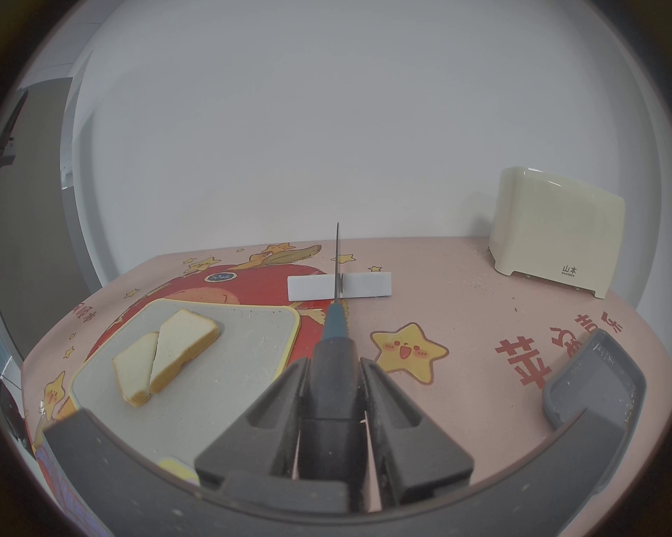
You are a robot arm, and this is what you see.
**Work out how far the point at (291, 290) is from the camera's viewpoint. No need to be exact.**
around 8 inches

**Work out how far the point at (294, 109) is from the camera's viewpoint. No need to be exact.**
around 12 inches

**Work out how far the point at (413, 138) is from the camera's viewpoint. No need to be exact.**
around 12 inches

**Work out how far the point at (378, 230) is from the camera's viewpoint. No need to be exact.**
around 16 inches

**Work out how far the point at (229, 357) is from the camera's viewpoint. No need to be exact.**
around 5 inches

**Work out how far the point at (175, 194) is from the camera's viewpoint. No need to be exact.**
around 16 inches

